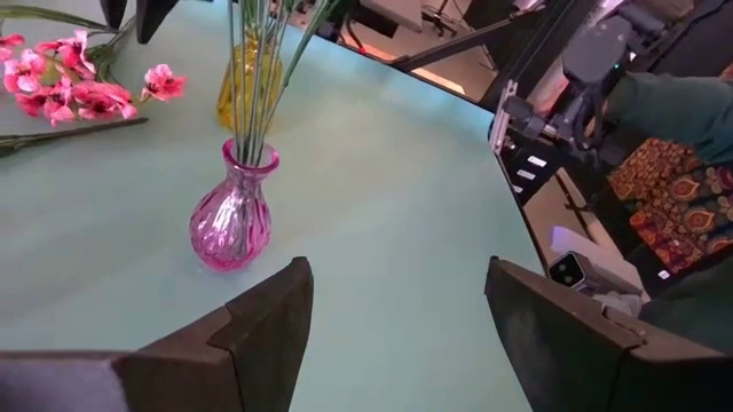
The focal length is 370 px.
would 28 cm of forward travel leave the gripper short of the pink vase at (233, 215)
nope
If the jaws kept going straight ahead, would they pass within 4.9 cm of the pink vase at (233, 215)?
nope
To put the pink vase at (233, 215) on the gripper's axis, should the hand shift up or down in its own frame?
down
